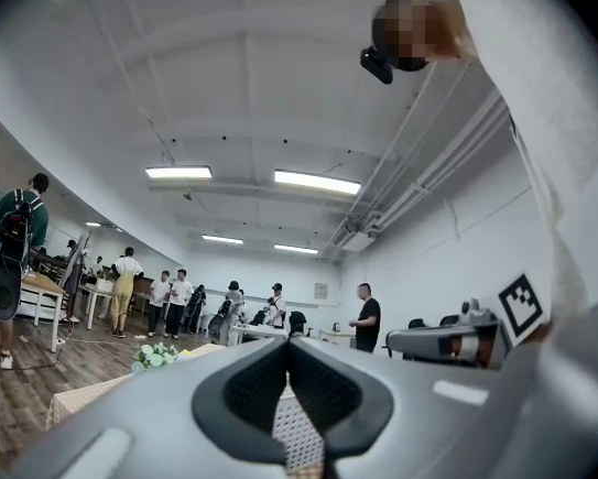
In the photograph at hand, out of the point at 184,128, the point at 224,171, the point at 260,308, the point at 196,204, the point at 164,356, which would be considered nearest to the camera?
the point at 164,356

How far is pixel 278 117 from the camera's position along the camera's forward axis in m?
2.153

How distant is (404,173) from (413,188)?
969 mm

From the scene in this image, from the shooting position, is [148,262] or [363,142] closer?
[363,142]

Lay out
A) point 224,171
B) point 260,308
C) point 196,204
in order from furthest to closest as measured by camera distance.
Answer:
1. point 260,308
2. point 196,204
3. point 224,171

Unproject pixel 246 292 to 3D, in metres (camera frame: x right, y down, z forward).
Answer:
(-1.639, 1.650, 4.835)

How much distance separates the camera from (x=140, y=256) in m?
3.893

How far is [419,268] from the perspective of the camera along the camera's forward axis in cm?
241.6

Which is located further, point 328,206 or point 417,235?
point 328,206

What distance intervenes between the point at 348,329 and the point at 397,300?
204.9cm

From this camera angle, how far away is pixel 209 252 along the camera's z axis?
510.0 centimetres

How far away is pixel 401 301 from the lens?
2629mm

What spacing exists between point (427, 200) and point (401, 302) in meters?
1.778

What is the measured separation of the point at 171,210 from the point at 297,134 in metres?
4.127

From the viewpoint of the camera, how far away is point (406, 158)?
2161 mm

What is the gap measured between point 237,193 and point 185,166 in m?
1.369

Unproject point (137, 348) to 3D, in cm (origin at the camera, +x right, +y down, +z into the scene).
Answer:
(-268.0, 179.4, 166.5)

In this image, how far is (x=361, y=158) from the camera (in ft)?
8.781

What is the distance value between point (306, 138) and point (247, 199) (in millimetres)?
1927

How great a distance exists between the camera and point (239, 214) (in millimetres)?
4188

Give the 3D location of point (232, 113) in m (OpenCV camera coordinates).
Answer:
(-0.931, -1.903, 2.067)

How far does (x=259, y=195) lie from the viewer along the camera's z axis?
3.353 m
